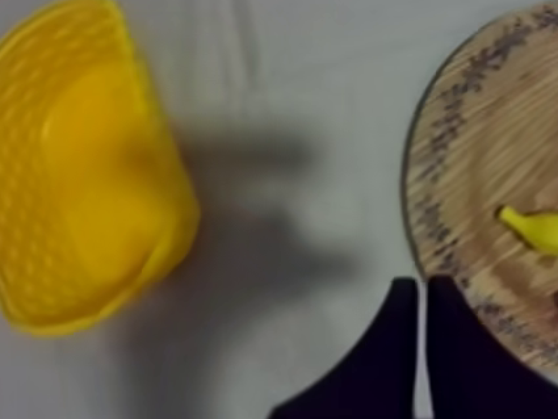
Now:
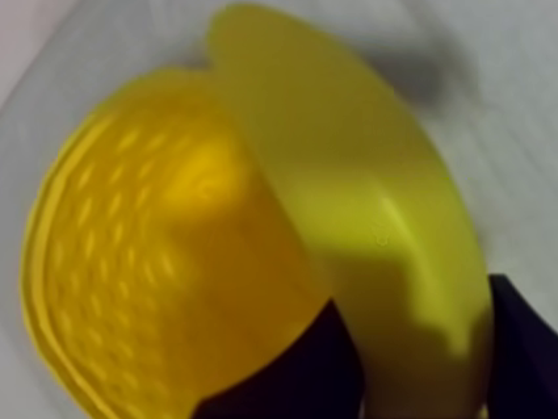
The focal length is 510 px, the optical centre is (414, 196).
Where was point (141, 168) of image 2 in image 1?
[58, 58]
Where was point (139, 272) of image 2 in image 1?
[28, 128]
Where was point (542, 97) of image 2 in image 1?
[290, 93]
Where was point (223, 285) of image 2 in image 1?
[72, 157]
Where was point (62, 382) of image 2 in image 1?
out of view
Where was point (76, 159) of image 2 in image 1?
[31, 28]
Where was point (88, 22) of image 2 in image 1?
out of view
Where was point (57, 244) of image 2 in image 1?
out of view
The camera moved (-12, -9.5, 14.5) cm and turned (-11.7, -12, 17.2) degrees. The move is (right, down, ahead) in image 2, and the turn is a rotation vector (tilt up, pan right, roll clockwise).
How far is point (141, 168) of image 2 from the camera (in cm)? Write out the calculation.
Match in image 1: (58, 58)
Lens distortion: too large to triangulate
Depth by eye ≈ 24.8 cm
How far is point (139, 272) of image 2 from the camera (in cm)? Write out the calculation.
Match in image 1: (28, 128)
Lens distortion: too large to triangulate
Depth by eye ≈ 28.5 cm
